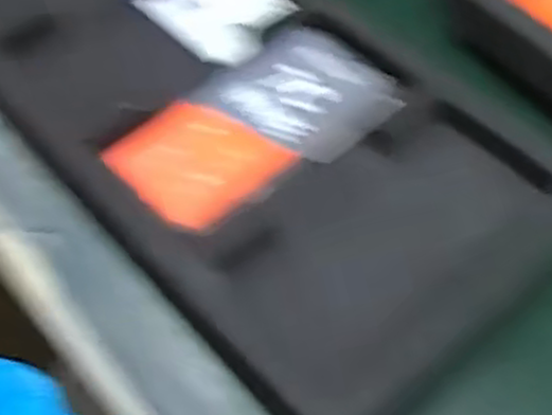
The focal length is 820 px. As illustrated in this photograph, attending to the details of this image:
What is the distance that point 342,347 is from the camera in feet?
1.348

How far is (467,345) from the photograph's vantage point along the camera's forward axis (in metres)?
0.414

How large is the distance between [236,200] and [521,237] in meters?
0.162

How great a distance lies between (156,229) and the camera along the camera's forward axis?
18.43 inches

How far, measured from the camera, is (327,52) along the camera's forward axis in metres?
0.540

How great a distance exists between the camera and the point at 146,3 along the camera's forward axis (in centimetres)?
59.0

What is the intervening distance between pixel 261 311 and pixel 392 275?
71 mm

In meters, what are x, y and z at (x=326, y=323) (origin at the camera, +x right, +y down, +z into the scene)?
(0.026, 0.058, 0.419)

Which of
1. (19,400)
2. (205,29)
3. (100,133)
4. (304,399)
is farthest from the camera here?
(205,29)

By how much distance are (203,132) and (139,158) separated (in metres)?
0.042

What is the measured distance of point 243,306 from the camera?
17.00 inches

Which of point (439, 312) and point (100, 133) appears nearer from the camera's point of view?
point (439, 312)

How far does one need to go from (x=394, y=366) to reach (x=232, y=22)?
0.939 ft

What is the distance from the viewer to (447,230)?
1.478 ft

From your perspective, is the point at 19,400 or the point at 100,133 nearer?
the point at 19,400

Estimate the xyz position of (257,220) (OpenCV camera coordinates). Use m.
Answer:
(-0.010, 0.007, 0.470)

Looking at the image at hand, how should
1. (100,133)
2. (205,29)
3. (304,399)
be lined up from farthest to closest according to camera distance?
1. (205,29)
2. (100,133)
3. (304,399)

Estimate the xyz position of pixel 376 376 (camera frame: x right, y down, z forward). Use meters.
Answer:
(0.049, 0.081, 0.400)

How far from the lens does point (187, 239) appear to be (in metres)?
0.461

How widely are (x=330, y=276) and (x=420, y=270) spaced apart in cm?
4.8

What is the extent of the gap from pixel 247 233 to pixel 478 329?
0.446ft

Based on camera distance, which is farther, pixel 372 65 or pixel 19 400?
pixel 372 65

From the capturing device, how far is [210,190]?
484 millimetres
